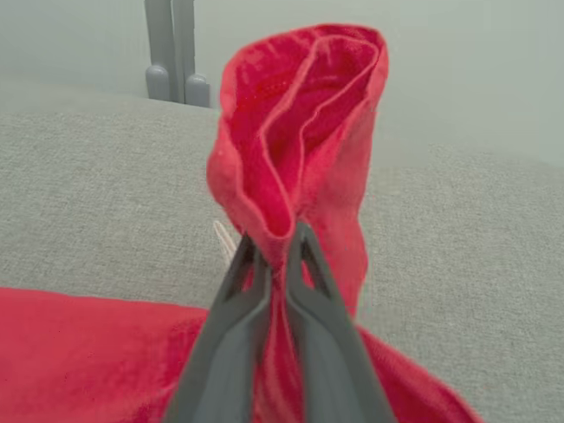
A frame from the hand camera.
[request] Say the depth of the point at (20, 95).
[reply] 39.4 centimeters.
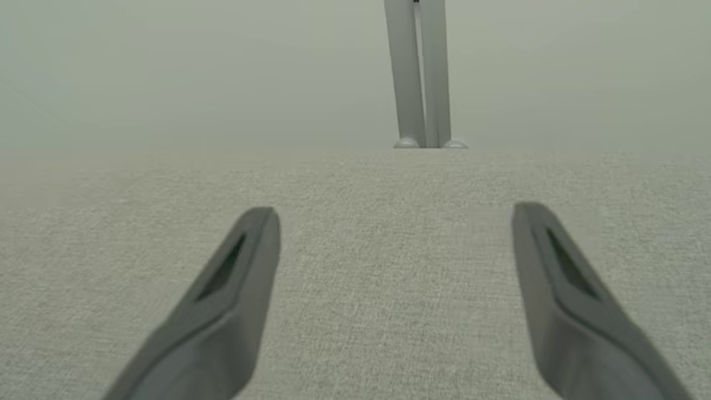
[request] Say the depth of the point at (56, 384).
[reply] 29.8 centimeters.
